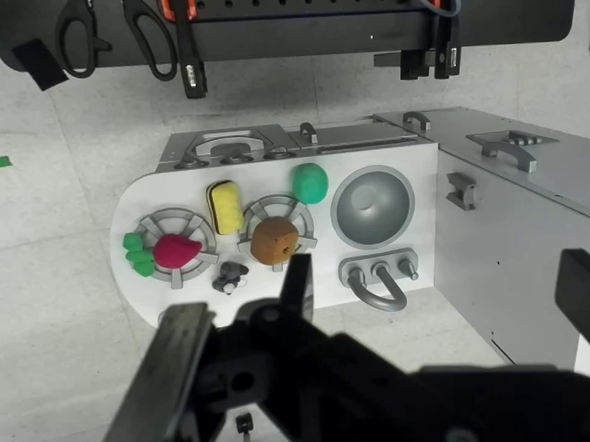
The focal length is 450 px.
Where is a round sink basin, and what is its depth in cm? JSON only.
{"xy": [373, 215], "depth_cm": 86.1}
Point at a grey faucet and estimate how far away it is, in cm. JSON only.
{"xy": [382, 303], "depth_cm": 79.9}
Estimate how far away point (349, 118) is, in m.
1.236
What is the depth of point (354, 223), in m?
0.847
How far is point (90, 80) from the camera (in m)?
1.030
